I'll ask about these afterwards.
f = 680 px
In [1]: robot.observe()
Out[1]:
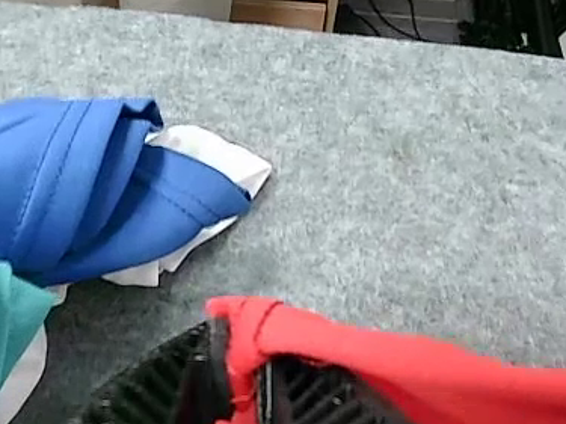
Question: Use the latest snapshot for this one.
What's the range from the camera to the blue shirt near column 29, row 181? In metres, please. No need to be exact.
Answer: 0.22m

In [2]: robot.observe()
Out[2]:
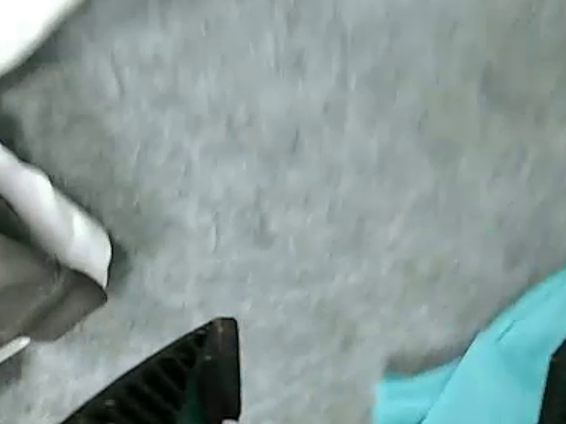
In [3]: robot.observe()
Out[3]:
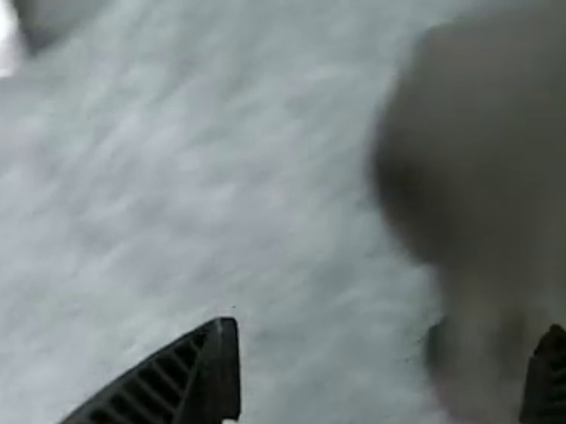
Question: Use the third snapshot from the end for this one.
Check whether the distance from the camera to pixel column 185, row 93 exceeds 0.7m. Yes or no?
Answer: No

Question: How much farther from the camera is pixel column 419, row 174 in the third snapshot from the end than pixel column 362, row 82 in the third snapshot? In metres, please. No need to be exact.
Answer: 0.12m

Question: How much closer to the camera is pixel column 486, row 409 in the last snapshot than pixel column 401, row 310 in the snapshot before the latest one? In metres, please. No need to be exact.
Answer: 0.04m

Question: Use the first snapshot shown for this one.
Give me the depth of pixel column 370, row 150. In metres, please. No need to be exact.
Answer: 0.31m

